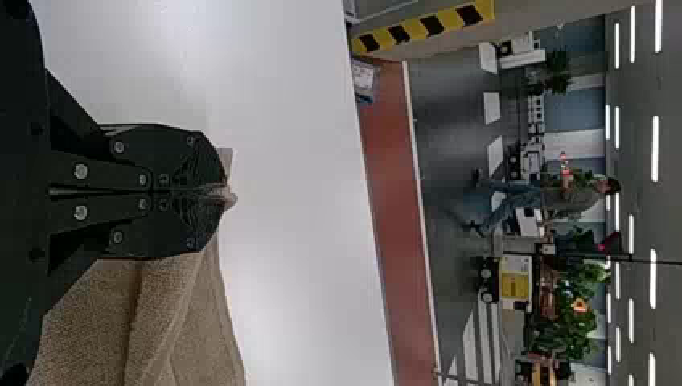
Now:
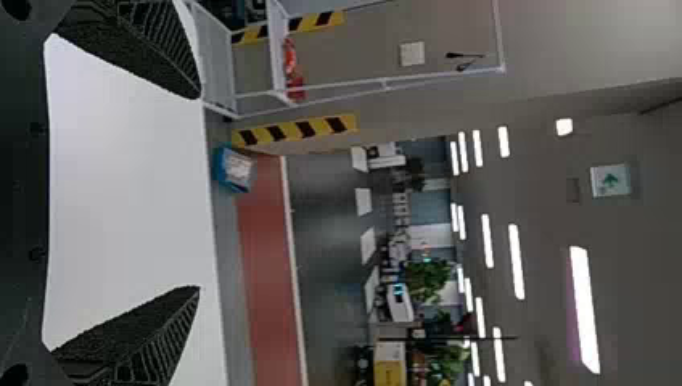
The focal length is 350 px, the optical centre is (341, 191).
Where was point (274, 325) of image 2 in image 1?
[400, 233]
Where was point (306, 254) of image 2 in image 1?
[430, 166]
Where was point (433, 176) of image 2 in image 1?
[581, 72]
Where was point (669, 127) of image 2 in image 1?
out of view
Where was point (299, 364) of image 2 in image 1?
[424, 269]
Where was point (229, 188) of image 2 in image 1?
hidden
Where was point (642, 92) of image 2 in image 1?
out of view
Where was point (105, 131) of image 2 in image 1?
[254, 27]
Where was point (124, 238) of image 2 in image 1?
[284, 144]
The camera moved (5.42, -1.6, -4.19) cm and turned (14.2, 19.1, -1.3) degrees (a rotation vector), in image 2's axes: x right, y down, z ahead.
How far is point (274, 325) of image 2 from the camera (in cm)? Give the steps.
Match in image 1: (400, 233)
Lens distortion: small
Corrected for the turn = (400, 233) rotated by (-14.2, -19.1, 1.3) degrees = (280, 327)
Shift in x = 280 - 274 = 6 px, too small to triangulate
Estimated depth ≈ 263.6 cm
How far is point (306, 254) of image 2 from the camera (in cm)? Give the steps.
Match in image 1: (430, 166)
Lens distortion: small
Corrected for the turn = (430, 166) rotated by (-14.2, -19.1, 1.3) degrees = (311, 254)
Shift in x = 311 - 306 = 5 px, too small to triangulate
Estimated depth ≈ 352.6 cm
